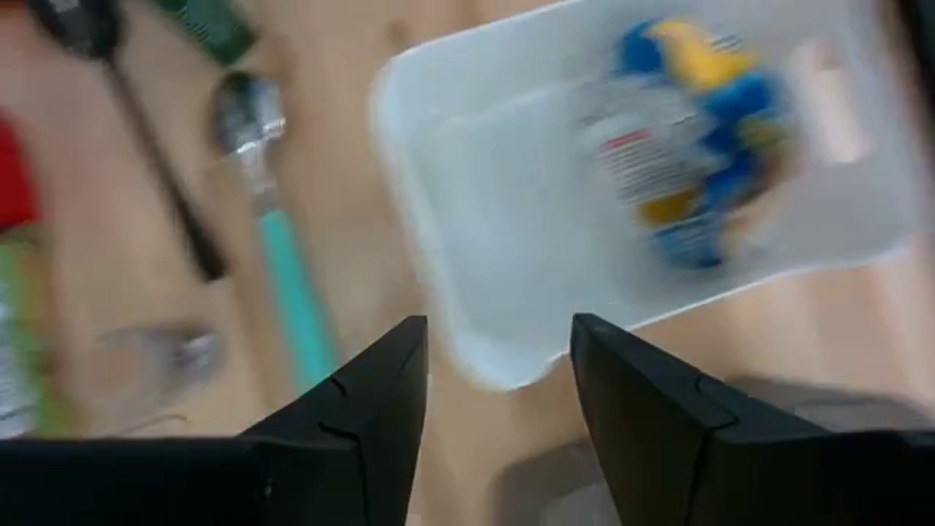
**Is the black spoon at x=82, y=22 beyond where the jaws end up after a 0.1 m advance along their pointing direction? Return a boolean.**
true

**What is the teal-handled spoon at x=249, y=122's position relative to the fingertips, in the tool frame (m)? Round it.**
left by 0.13 m, up by 0.04 m and forward by 0.17 m

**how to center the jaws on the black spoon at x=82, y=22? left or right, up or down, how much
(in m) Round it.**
left by 0.22 m and up by 0.09 m

